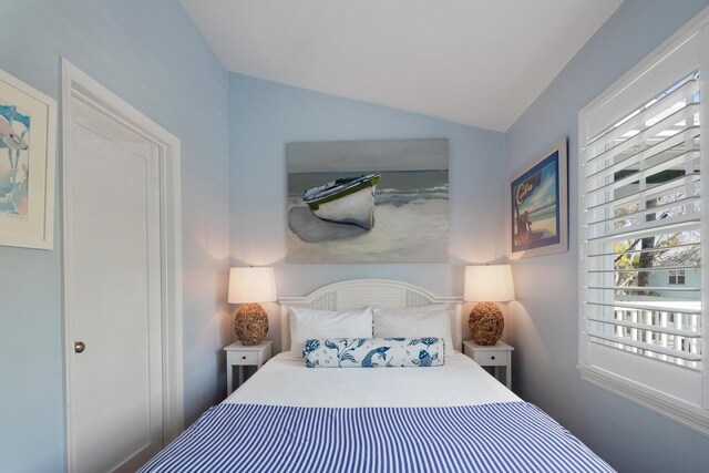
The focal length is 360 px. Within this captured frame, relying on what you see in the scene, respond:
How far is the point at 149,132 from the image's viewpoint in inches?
75.9

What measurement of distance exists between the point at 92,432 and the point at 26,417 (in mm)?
616

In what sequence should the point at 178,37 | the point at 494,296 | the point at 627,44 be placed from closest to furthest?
the point at 627,44, the point at 178,37, the point at 494,296

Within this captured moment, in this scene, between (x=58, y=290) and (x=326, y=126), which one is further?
(x=326, y=126)

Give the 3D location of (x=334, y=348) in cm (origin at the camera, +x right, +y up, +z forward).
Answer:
(-14, -74, 235)

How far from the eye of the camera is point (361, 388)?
191 cm

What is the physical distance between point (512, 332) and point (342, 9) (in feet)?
8.53

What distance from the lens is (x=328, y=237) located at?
298 centimetres

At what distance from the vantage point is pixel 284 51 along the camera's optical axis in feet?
8.42

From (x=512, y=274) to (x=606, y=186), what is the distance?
51.8 inches

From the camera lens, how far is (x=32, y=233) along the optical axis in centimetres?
119

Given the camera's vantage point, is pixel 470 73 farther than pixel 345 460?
Yes

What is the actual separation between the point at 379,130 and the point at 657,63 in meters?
1.92

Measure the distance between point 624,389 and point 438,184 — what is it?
1.85 meters

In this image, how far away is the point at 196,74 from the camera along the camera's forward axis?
8.09 feet

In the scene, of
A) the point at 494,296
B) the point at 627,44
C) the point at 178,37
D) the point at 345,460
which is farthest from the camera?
the point at 494,296

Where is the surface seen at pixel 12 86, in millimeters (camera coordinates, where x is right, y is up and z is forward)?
(-1068, 467, 1110)

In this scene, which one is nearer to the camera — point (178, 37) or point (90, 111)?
point (90, 111)

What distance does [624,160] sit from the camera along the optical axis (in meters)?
1.53

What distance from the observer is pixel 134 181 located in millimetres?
2045

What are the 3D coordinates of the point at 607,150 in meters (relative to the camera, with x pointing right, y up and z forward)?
(1.22, 0.42, 1.71)

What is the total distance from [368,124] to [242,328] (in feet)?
6.37

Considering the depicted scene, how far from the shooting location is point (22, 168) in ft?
3.79
